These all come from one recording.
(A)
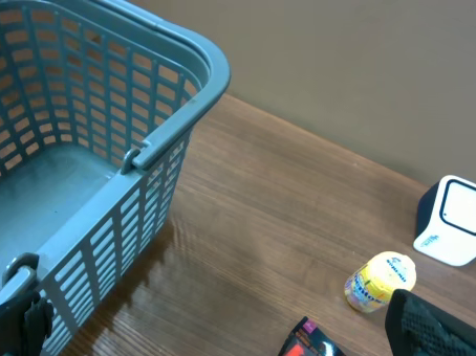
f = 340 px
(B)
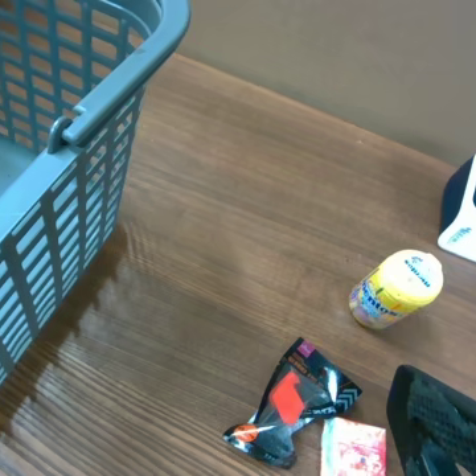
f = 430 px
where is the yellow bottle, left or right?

right

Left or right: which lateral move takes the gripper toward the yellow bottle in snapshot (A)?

right

